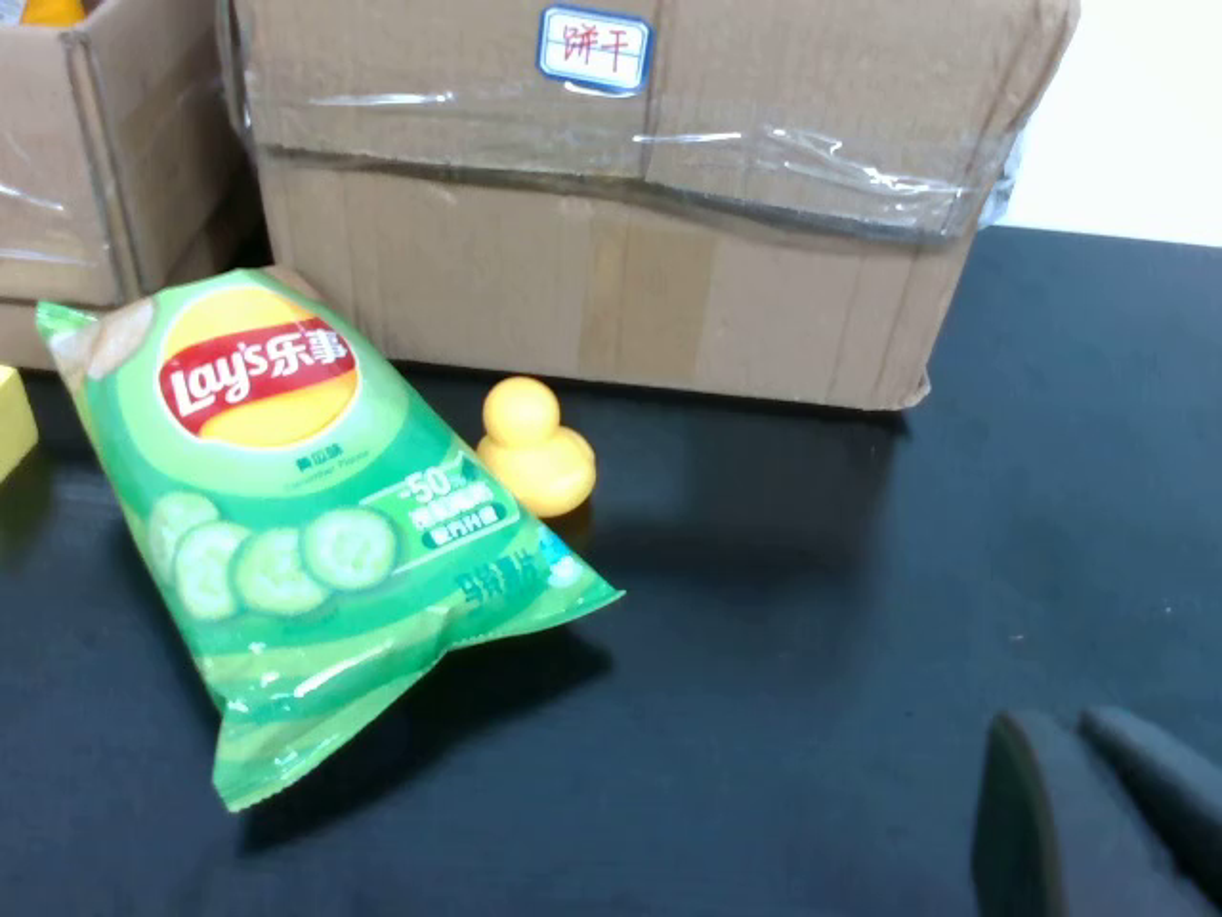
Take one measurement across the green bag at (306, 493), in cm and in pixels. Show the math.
Physical size ≈ 15.8 cm
Endpoints: (188, 284), (414, 683)
Apparent size = sqrt((414 - 188)^2 + (683 - 284)^2) = 459 px
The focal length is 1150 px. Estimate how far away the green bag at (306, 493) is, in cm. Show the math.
Distance from the camera = focal length * physical size / apparent size = 1150 * 15.8 / 459 = 39.6 cm
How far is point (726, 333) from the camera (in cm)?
48.6
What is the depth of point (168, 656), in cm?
38.6
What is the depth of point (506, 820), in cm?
35.1
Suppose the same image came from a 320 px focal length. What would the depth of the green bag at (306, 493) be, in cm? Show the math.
Distance from the camera = focal length * physical size / apparent size = 320 * 15.8 / 459 = 11.0 cm
